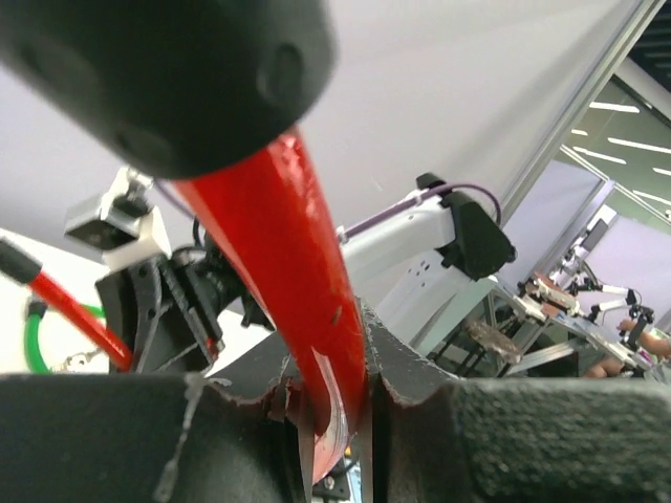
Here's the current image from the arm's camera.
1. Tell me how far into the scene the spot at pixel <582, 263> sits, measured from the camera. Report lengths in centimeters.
265.7 centimeters
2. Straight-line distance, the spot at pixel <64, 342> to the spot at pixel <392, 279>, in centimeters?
61.3 centimeters
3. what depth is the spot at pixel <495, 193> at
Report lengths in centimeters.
84.4 centimeters
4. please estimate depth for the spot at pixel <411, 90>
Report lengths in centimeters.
73.2 centimeters
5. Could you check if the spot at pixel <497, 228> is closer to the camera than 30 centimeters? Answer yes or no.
No
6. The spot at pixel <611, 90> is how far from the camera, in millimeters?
3248 millimeters
